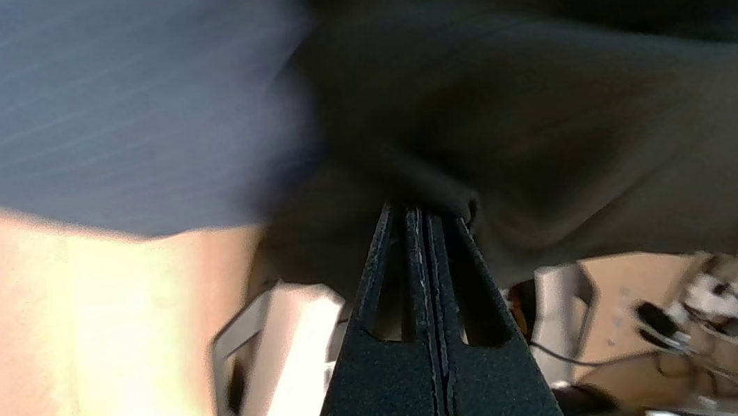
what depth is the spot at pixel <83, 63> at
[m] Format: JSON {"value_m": 0.117}
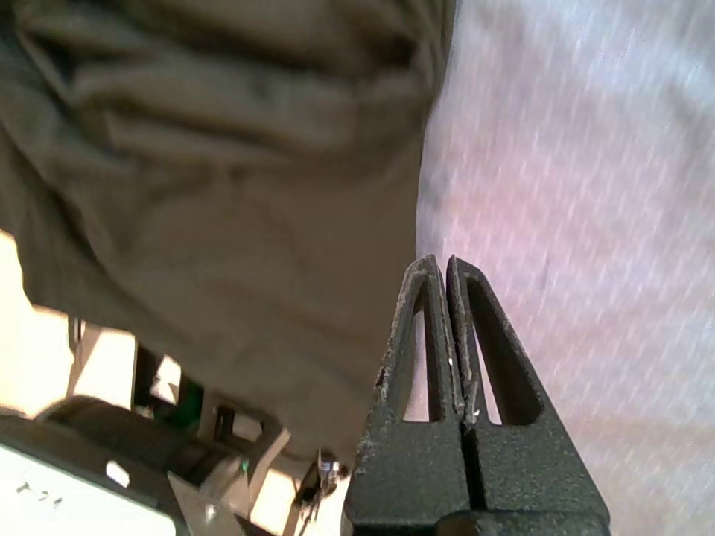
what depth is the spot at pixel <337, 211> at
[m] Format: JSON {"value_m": 0.167}
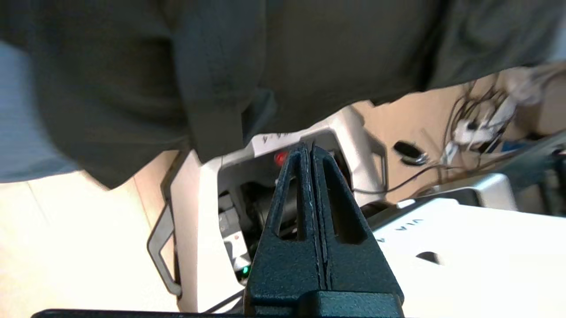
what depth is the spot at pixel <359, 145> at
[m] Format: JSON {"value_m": 0.638}
